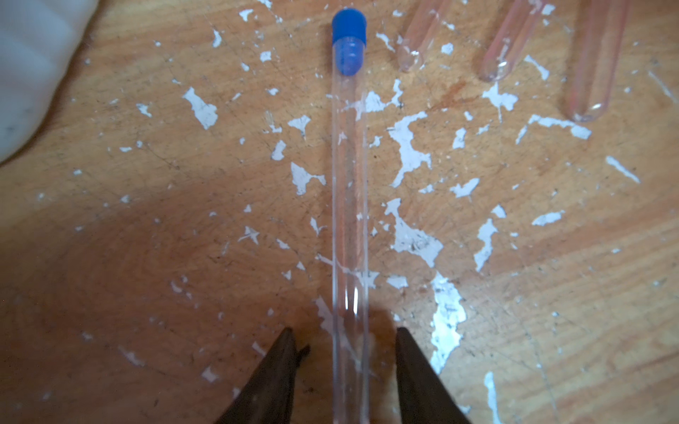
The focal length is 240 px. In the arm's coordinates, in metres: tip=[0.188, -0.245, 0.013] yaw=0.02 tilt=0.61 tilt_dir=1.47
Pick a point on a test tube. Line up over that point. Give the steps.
Test tube: at (348, 183)
Going straight down, the gripper lands at: (343, 339)
Gap right in the image ≈ 0.002 m
Gap up in the image ≈ 0.060 m
Image right, in the arm's axes = (cos(yaw), sin(yaw)) = (cos(0.02), sin(0.02)) = (1.000, 0.020)
Image up, in the arm's axes = (-sin(yaw), cos(yaw)) = (-0.020, 1.000)
Move = gap right * image right + gap up * image up = 0.002 * (1.000, 0.020) + 0.060 * (-0.020, 1.000) = (0.001, 0.060) m
Target = tip + move = (0.188, -0.245) + (0.001, 0.060) = (0.189, -0.185) m
Length of the move = sqrt(0.001^2 + 0.060^2) = 0.060 m
Lined up before the move (within 0.02 m)? 0.060 >= 0.02, so no
